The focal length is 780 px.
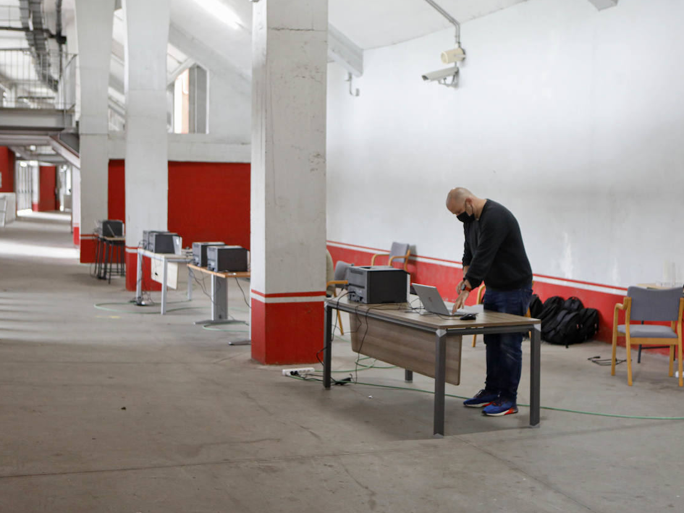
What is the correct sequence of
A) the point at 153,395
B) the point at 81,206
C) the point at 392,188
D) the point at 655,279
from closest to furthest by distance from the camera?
the point at 153,395 < the point at 655,279 < the point at 392,188 < the point at 81,206

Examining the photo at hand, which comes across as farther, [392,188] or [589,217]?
[392,188]

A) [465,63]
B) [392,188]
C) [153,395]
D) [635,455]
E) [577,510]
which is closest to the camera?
[577,510]

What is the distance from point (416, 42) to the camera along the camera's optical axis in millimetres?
12337

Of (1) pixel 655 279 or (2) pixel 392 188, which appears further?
(2) pixel 392 188

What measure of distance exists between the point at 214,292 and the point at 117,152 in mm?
9106

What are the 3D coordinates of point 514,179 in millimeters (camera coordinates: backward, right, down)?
(-10012, 2220, -990)

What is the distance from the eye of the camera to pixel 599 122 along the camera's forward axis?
28.3 ft

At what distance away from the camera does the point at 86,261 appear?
1771 centimetres

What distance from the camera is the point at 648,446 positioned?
4922 millimetres

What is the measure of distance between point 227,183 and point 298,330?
12625 mm

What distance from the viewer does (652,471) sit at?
14.5ft

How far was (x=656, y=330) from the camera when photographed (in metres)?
6.81

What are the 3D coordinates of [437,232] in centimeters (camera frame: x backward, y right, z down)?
(-1185, 145, -37)

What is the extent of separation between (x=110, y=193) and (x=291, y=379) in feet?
44.3

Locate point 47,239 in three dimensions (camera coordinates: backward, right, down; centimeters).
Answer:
(-2518, -931, -54)

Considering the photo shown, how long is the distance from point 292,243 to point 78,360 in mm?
2264

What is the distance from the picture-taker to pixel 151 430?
5.15 metres

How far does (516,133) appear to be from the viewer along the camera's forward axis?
32.6 feet

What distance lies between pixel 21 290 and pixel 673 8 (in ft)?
33.7

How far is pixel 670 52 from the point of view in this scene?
7646mm

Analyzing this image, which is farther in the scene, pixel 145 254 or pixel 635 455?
pixel 145 254

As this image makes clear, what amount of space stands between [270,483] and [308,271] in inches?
133
